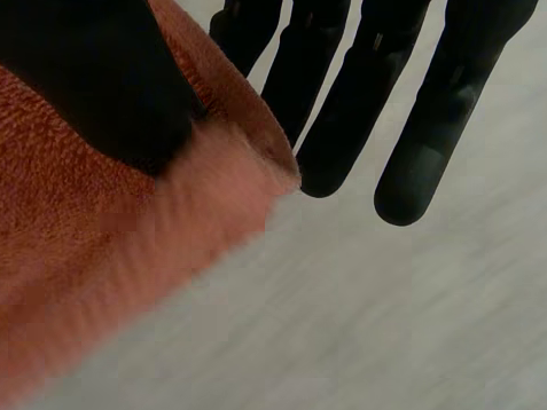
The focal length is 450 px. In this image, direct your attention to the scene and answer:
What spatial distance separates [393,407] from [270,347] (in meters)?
0.17

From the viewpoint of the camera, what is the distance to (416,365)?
538 millimetres

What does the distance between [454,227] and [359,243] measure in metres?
0.12

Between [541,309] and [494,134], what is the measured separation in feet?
0.74

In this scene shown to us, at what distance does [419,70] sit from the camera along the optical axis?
1.756ft

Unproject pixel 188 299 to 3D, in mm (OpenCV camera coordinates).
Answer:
(-94, 104, 496)

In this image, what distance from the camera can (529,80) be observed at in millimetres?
559

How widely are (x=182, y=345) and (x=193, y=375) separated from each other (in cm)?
3.4

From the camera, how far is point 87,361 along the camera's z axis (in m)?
0.47

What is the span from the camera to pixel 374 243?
0.53 m

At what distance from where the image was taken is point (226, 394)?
0.49 m

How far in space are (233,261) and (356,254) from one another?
142mm

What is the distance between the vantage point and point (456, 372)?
0.55m

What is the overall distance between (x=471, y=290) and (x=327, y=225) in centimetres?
19.8

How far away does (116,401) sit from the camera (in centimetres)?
47.1

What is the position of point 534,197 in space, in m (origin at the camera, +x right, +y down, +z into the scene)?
(0.322, -0.009, 0.562)

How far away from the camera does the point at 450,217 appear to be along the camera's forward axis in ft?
1.80

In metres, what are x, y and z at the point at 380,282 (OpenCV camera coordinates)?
(0.125, 0.091, 0.532)
